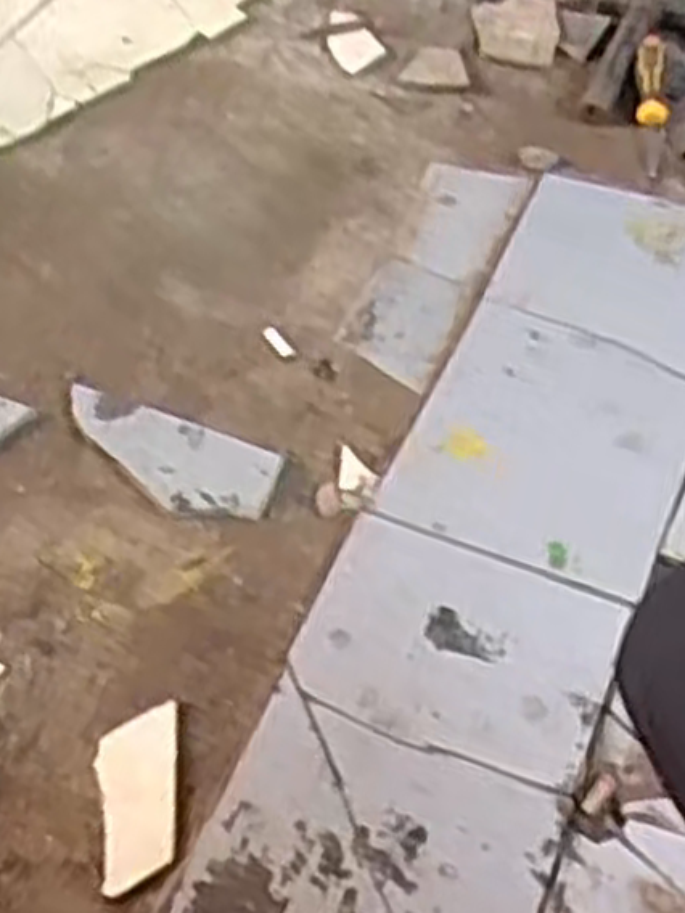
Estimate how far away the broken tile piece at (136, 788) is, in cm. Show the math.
Opposite edges: (136, 715), (135, 888)
Real size: about 10.1 cm
Apparent size = sqrt((136 - 135)^2 + (888 - 715)^2) = 173 px
Focal length: about 1260 px
Distance from the camera = focal length * real size / apparent size = 1260 * 10.1 / 173 = 73.6 cm
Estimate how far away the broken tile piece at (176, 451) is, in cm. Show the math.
Opposite edges: (71, 410), (277, 484)
Real size: about 15.7 cm
Apparent size = sqrt((277 - 71)^2 + (484 - 410)^2) = 219 px
Distance from the camera = focal length * real size / apparent size = 1260 * 15.7 / 219 = 90.3 cm
